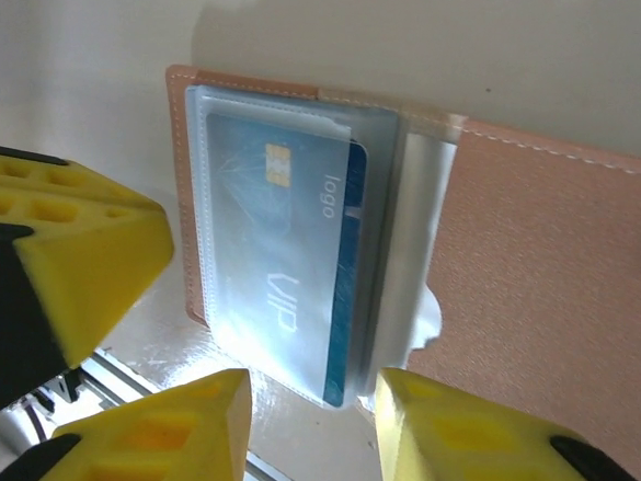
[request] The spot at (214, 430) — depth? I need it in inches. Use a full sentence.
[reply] Relative to the camera, the spot at (214, 430) sits at a depth of 2.5 inches.
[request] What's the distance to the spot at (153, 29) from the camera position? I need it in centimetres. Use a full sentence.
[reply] Looking through the camera, the spot at (153, 29) is about 14.4 centimetres away.
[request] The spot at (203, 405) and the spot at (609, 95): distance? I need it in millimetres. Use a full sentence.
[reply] Measured in 3D, the distance from the spot at (203, 405) to the spot at (609, 95) is 94 millimetres.
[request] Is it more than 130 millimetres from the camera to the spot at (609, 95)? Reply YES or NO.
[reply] NO.
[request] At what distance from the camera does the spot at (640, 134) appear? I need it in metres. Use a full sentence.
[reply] The camera is separated from the spot at (640, 134) by 0.082 metres.
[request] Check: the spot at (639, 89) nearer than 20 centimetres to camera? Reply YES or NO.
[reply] YES.
